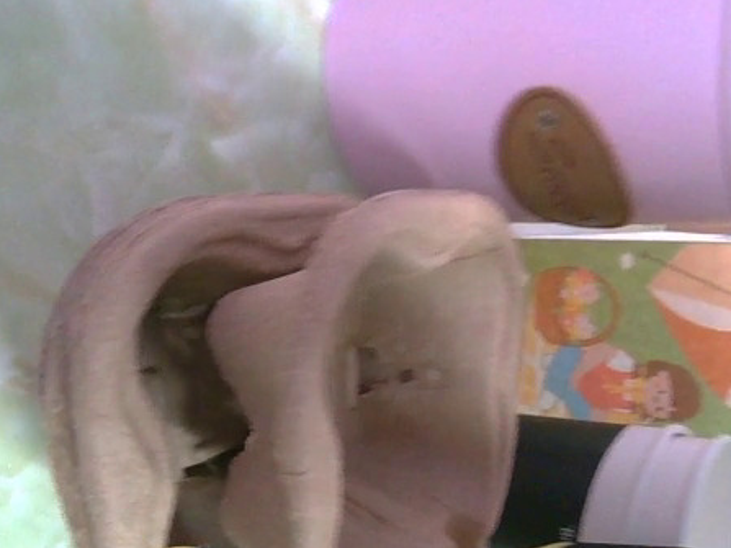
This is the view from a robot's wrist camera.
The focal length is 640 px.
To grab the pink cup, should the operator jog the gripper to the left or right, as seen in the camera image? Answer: Right.
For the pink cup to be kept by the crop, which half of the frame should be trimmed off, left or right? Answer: Left.
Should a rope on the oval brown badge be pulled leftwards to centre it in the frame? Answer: Yes.
